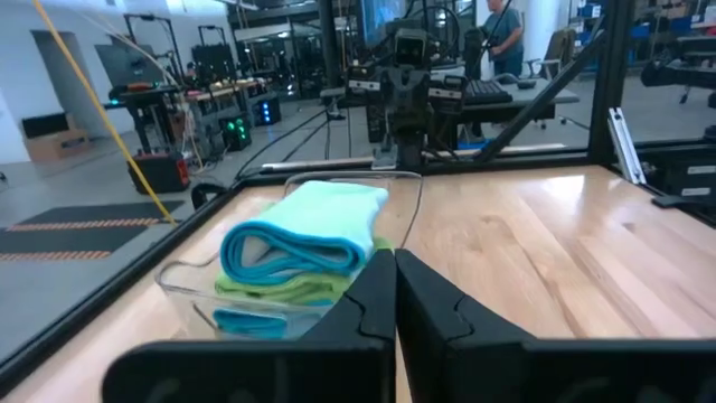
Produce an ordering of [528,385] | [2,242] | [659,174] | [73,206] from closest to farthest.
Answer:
[528,385] → [659,174] → [2,242] → [73,206]

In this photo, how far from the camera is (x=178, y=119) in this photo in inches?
152.42

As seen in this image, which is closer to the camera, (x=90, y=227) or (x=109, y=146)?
(x=90, y=227)

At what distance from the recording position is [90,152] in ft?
17.796

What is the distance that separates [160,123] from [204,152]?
50.9 cm

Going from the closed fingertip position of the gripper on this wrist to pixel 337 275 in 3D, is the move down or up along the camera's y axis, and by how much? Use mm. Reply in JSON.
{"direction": "down", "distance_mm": 30}

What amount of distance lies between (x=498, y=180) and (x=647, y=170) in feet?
1.006

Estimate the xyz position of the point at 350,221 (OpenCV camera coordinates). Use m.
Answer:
(-0.008, 0.012, 0.277)

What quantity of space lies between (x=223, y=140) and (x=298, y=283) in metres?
4.484

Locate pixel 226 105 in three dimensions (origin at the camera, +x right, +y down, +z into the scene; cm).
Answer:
(-165.2, -122.3, 443.4)

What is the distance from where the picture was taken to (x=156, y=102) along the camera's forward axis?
3688 mm

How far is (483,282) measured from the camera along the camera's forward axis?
384 millimetres

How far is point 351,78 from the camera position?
1.826 feet

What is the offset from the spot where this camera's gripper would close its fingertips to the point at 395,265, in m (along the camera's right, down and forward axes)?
(-0.001, -0.004, -0.017)

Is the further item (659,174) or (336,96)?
(336,96)

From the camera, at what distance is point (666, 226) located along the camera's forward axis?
1.464 feet

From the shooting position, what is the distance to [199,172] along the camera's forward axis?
3.734m

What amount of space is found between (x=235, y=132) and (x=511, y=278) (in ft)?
14.471

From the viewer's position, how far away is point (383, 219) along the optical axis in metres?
0.549

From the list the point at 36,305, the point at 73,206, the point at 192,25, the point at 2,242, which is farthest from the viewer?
the point at 192,25

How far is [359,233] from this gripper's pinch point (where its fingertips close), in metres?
0.150

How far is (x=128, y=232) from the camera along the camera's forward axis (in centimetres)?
276.0

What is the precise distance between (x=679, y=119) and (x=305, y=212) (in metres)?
3.897

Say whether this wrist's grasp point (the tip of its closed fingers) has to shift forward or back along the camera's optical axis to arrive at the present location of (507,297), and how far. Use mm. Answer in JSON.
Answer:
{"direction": "forward", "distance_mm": 250}

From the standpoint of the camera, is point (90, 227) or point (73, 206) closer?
point (90, 227)

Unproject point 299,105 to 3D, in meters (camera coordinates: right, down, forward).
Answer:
(-0.812, -1.307, 4.757)

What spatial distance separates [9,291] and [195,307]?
9.120ft
